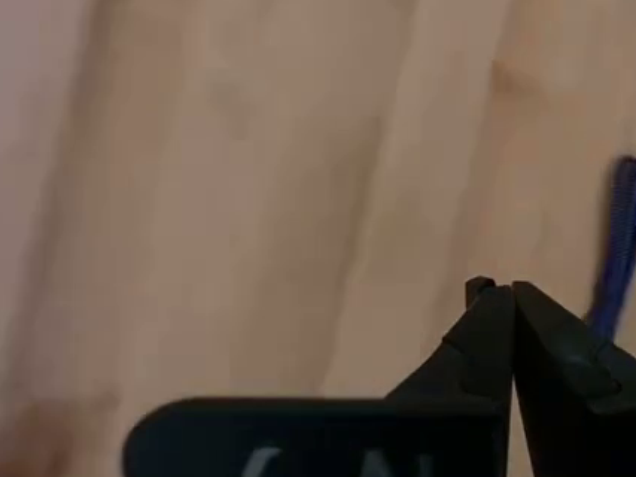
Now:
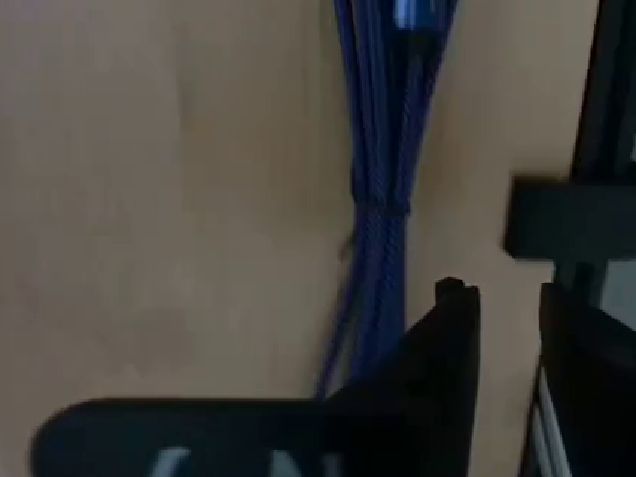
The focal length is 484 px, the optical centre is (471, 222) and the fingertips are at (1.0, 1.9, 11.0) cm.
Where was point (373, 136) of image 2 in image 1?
[610, 270]
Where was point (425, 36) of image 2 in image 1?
out of view
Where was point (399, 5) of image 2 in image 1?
out of view
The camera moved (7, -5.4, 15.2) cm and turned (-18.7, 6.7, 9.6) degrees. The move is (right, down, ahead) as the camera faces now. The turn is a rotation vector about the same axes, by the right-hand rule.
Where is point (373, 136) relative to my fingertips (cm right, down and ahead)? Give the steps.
Same point in image 1: (610, 270)
Lens distortion: small
Corrected for the turn = (610, 270) rotated by (18.7, -6.7, -9.6) degrees = (546, 92)
Parallax in x = 546 − 373 = 173 px
Pixels from centre = 546 − 471 = 75 px
Depth = (focal length × move right − pixels from centre × move ahead) / parallax = (484 × 7 − 75 × 15.2) / 173 = (3388 − 1140) / 173 = 2248 / 173 = 13.0 cm
Right of the camera = (x − centre x) × depth / focal length = (373 − 471) × 13.0 / 484 = -2.6 cm
Down from the camera = (y − centre y) × depth / focal length = (136 − 222) × 13.0 / 484 = -2.3 cm
Offset = (right, down, depth) − fingertips = (-2.6, -2.3, 13.0) − (1.0, 1.9, 11.0) = (-3.6, -4.2, 2.0) cm
Between the fingers? no
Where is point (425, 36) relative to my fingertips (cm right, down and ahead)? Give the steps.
Same point in image 1: out of view, so can't triangulate
Depth ≈ 12.3 cm
Right of the camera = (x − centre x) × depth / focal length = (425 − 471) × 12.3 / 484 = -1.2 cm
Down from the camera = (y − centre y) × depth / focal length = (36 − 222) × 12.3 / 484 = -4.7 cm
Offset = (right, down, depth) − fingertips = (-1.2, -4.7, 12.3) − (1.0, 1.9, 11.0) = (-2.2, -6.6, 1.3) cm
Between the fingers? no
